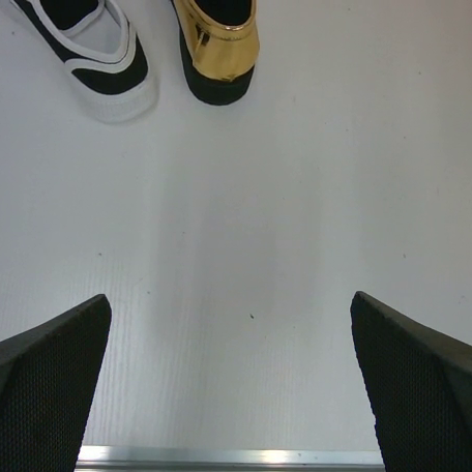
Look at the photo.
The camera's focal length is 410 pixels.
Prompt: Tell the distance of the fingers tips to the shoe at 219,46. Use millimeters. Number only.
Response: 289

